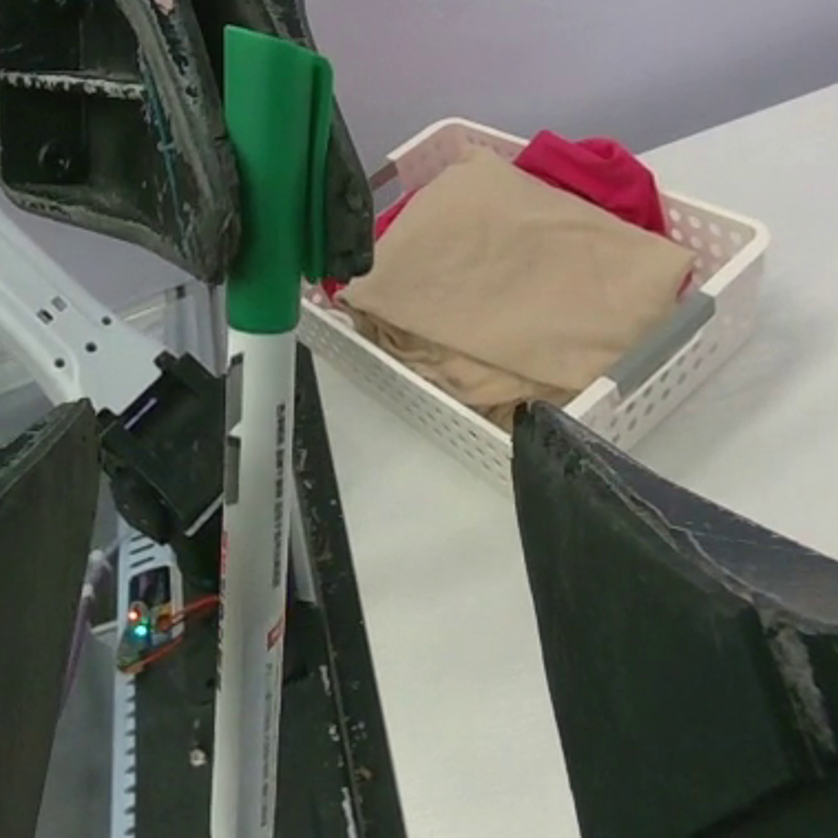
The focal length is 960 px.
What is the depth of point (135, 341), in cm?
51.9
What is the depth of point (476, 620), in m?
0.52
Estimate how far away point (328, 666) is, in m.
0.53
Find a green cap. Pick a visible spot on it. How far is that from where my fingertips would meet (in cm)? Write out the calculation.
Where the fingertips would meet: pixel (303, 418), depth ≈ 15.0 cm
Green cap: pixel (275, 69), depth ≈ 12.5 cm
Forward = object depth - fingertip depth = 12.5 - 15.0 = -2.5 cm
Right of the fingertips ≈ -0.3 cm
Down from the fingertips ≈ -4.8 cm
Total distance = √(forward² + right² + down²) = √((-2.5)² + (-0.3)² + (-4.8)²) = 5.4 cm
